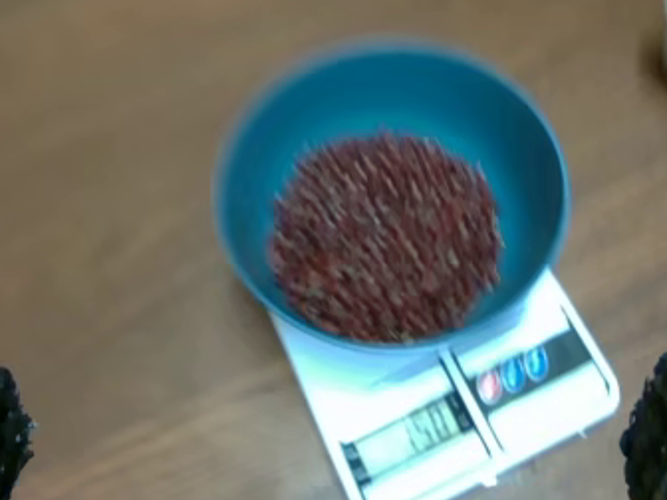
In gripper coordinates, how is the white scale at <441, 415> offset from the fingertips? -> 5.2 centimetres to the right / 18.5 centimetres down / 17.5 centimetres forward
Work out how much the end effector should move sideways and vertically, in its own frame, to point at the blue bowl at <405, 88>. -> 3.7 centimetres to the right / 4.3 centimetres down
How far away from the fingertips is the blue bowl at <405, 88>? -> 28.7 centimetres
